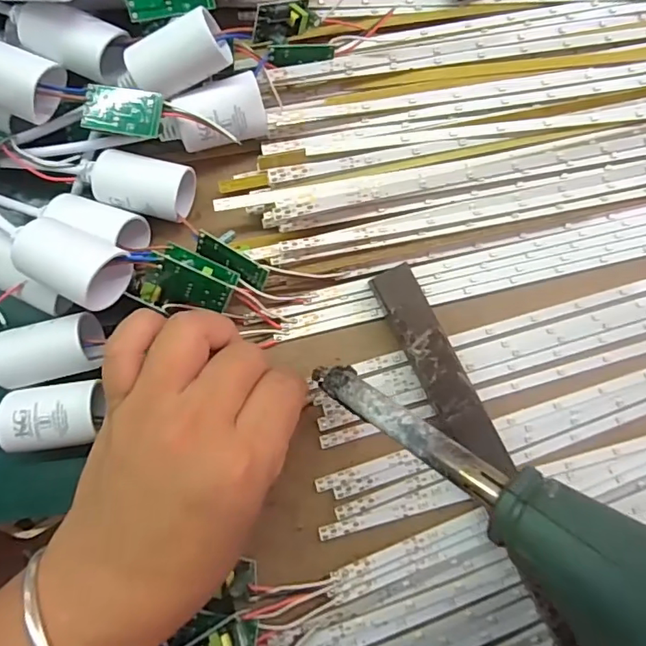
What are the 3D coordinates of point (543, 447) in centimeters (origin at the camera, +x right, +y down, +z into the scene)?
(11.0, 5.9, 27.2)

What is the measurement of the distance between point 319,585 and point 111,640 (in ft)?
0.330

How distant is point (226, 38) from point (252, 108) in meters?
0.036

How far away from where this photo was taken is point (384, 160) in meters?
0.257

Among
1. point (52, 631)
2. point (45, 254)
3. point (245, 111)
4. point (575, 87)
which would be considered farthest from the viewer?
point (575, 87)

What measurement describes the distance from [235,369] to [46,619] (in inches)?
4.17

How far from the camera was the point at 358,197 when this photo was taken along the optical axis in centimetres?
24.5

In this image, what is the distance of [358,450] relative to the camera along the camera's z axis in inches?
10.56

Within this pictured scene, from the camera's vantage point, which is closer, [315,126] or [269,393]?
[269,393]

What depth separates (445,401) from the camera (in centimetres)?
25.3

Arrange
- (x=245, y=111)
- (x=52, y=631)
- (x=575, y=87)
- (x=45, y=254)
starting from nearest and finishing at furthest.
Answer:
(x=52, y=631) → (x=45, y=254) → (x=245, y=111) → (x=575, y=87)

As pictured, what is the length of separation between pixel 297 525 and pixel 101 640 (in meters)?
0.097

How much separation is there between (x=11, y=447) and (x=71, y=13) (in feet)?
0.649

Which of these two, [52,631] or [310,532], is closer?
[52,631]

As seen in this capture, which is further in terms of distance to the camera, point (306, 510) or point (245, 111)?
point (306, 510)

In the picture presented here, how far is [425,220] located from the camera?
258 mm

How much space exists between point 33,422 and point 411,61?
0.259 meters

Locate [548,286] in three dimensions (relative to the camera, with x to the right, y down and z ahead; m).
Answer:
(0.119, -0.021, 0.274)

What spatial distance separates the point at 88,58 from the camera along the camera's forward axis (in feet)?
0.717

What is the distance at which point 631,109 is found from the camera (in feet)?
0.866

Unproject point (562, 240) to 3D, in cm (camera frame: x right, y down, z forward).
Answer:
(12.8, -4.6, 27.4)

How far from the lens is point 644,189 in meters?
0.271

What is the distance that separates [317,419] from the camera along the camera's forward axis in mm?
264
